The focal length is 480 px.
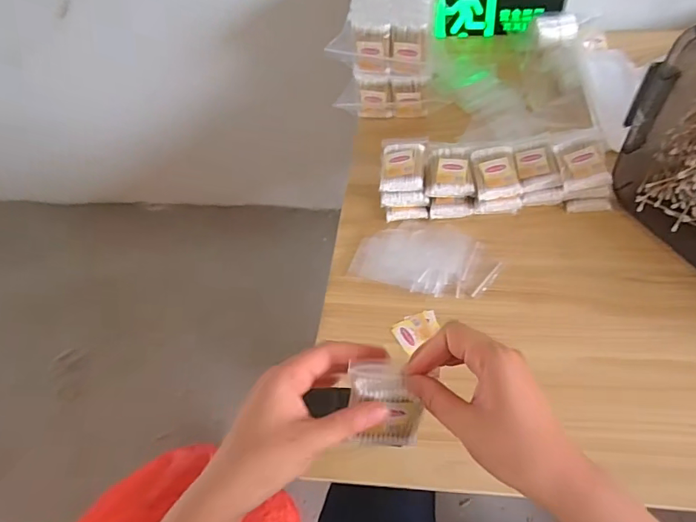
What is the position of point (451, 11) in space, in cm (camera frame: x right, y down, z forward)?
(18.7, -43.5, 86.9)

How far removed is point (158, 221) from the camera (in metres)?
1.530

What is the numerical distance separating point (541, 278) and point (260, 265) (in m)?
1.077

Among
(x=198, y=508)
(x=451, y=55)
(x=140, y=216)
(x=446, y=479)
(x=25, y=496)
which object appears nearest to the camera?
(x=198, y=508)

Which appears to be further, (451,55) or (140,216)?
(140,216)

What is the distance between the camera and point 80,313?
1.453m

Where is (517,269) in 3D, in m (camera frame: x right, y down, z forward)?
(0.231, 0.012, 0.627)

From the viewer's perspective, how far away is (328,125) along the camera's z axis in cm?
181.5

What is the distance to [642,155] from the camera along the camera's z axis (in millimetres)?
625

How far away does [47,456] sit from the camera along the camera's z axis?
128.3 centimetres

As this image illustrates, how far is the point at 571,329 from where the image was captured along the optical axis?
57.0 centimetres

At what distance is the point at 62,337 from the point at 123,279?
0.218 m

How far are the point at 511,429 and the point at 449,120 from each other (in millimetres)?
618

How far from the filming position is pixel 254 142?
5.976 feet

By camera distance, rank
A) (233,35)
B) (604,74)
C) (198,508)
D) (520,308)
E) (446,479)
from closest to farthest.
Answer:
(198,508), (446,479), (520,308), (604,74), (233,35)

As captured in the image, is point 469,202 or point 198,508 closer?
point 198,508

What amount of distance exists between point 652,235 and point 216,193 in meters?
1.565

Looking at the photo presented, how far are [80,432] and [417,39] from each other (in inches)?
50.38

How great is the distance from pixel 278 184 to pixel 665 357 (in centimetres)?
153.9

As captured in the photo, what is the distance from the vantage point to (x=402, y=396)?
1.136 feet

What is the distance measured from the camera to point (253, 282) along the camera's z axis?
155.7 centimetres

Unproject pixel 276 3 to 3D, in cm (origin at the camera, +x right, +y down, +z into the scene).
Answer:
(-22.0, -83.5, 170.0)

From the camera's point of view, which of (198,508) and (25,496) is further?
(25,496)
